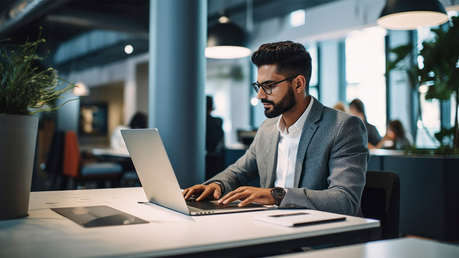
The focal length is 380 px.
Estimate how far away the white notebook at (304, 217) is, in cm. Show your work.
Endpoints: (253, 217), (345, 219)
True size ≈ 26.0 cm
Apparent size = √((345 − 253)² + (219 − 217)²) = 92 px
Depth = focal length × true size ÷ apparent size = 380 × 26.0 ÷ 92 = 107.4 cm
